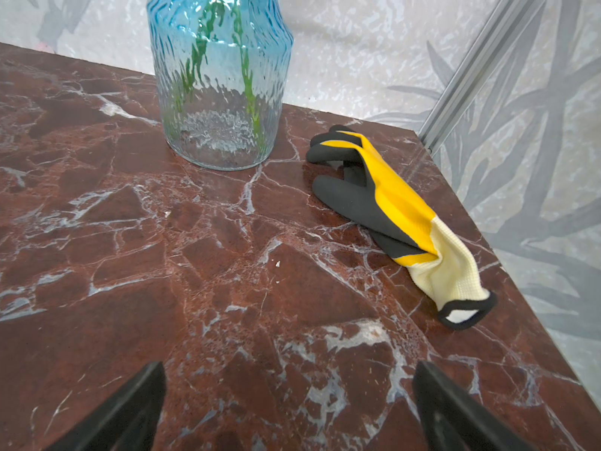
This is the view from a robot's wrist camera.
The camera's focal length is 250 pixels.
depth from camera for the spot at <297, 384>
0.160 m
Is the spot at <348, 68> set back farther from the camera than the spot at <262, 119>?
yes
Tell me how far into the scene the spot at <74, 40> sits, measured from the camera.
0.329 m
How far from the camera would you say the spot at <280, 239> is?
0.228 m
How far away does the spot at <573, 64> sit from the point where this was shot?
0.308 m
